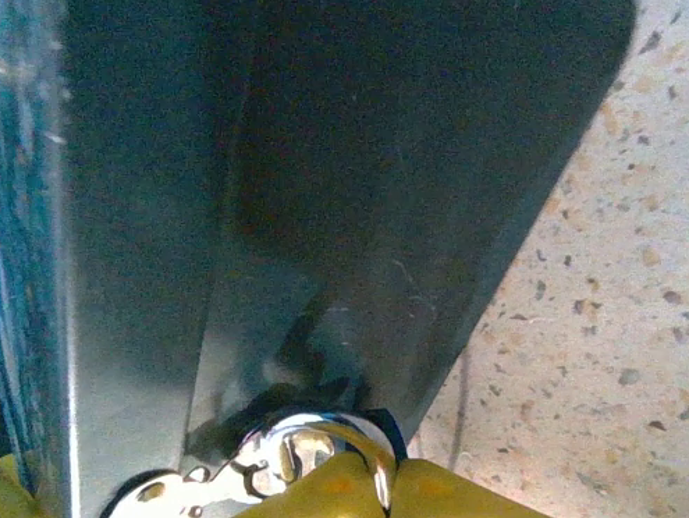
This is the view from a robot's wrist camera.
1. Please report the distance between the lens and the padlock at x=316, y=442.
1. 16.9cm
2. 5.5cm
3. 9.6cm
3.
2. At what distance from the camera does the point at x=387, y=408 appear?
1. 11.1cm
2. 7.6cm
1.
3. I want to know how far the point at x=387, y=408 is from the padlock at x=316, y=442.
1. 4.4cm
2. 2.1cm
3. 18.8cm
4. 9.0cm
2.
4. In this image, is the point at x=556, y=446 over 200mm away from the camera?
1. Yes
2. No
2.
